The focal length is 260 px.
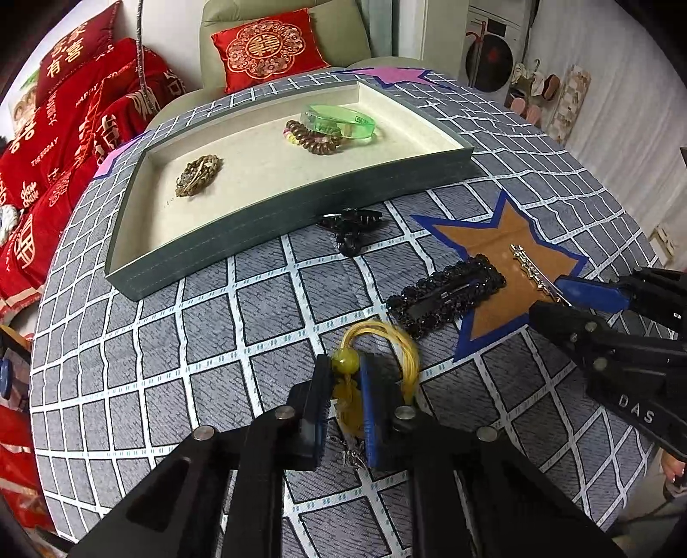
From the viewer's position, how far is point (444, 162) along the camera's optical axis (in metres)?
0.173

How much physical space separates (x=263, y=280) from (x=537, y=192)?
0.856 ft

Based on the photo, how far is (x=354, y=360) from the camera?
11.9 centimetres

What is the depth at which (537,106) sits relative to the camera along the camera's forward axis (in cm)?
127.7

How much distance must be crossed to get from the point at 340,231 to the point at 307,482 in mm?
143

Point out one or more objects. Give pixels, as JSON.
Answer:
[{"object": "yellow beaded cord bracelet", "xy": [386, 348]}]

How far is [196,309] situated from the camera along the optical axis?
0.145 metres

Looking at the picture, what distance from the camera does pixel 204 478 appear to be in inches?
1.92

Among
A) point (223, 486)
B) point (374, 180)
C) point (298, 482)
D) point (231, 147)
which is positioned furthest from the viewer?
point (231, 147)

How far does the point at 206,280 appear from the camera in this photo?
0.157 m

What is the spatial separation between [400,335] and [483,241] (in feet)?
0.318

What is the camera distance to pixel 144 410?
4.50 inches

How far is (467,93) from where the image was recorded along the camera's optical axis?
1.171 feet

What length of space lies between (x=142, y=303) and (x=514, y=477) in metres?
0.220

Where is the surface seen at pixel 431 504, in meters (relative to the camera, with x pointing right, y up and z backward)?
(0.019, -0.047, -0.043)

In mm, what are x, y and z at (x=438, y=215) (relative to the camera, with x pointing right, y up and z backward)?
(67, 57, -180)

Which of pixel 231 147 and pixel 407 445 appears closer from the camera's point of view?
pixel 407 445

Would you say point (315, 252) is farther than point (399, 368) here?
Yes
